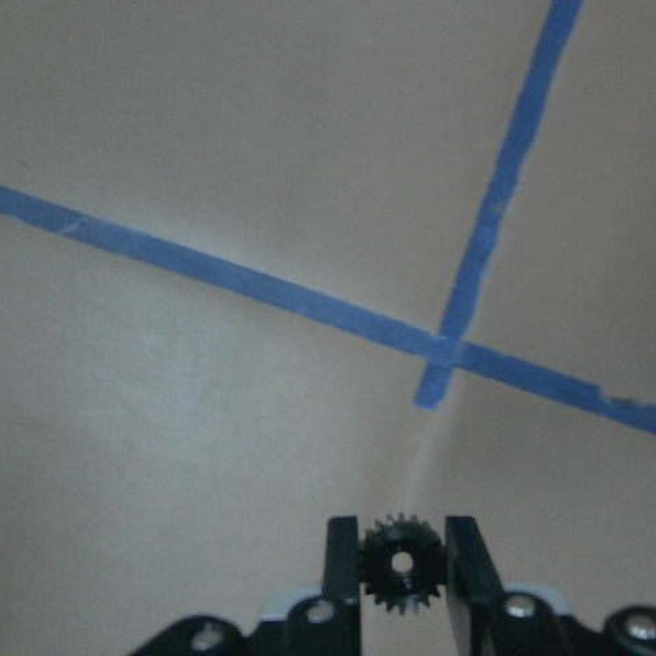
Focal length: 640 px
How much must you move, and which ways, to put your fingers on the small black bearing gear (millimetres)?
1 mm right, then 6 mm down, then 0 mm back.

